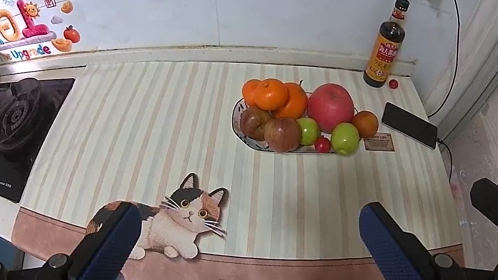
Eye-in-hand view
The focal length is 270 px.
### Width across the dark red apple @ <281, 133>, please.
0.064 m

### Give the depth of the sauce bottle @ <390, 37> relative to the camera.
0.521 m

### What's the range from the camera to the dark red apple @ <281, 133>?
0.458 m

